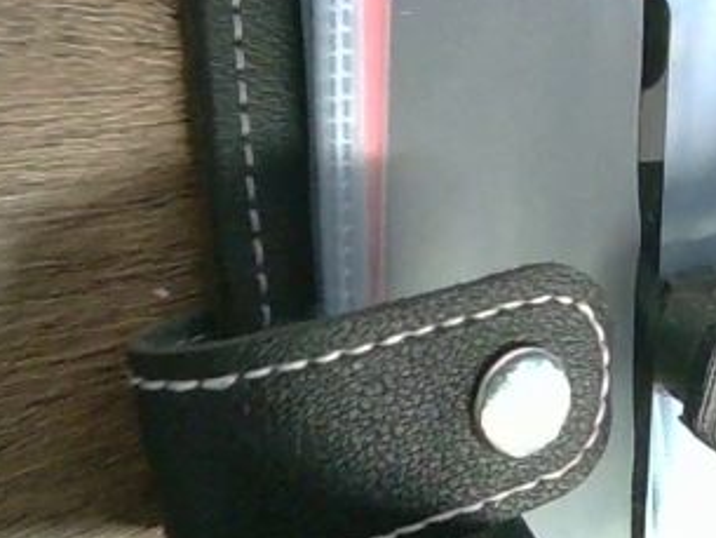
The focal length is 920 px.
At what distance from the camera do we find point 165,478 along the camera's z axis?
75 millimetres

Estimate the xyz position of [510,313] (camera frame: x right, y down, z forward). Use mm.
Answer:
(13, 4, 79)

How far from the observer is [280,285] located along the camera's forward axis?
8.9 centimetres

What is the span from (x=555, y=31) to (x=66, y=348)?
64 mm

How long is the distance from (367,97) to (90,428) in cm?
3.9

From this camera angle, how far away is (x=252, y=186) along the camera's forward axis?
0.09 m

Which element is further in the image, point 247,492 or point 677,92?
point 677,92

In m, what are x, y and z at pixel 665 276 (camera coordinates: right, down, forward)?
(0.044, 0.001, 0.129)

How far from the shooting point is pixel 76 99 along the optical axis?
3.11 inches

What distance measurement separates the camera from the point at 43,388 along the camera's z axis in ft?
0.26

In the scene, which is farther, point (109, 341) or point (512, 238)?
point (512, 238)

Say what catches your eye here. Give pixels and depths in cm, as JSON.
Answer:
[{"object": "card holder", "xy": [224, 116], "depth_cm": 8.5}, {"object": "plain grey card", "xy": [510, 231], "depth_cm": 10.5}, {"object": "red card", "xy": [369, 116], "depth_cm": 9.0}, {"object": "strap", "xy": [369, 435], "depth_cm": 7.6}, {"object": "round metal snap", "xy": [527, 400], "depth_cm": 8.1}]

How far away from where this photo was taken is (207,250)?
0.09 m

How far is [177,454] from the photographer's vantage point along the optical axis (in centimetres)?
7.4

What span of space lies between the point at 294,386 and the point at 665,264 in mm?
75

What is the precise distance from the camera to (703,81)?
0.421ft
